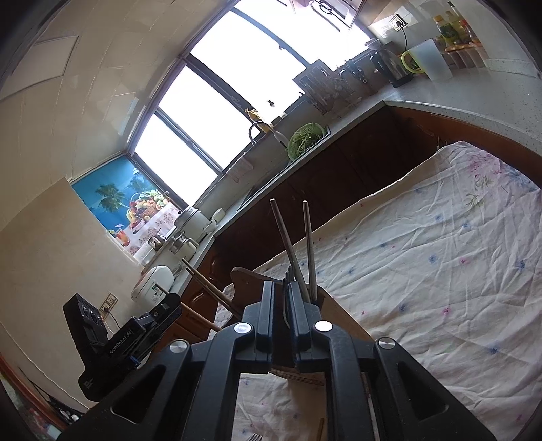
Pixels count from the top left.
Which one's further back, the point at <218, 75> or the point at <373, 213>?

The point at <218, 75>

Judging from the image, how far is the point at <261, 412> from the point at <144, 271>?

63.8in

From this vantage point, how far off is the holder at <250, 281>?

7.7in

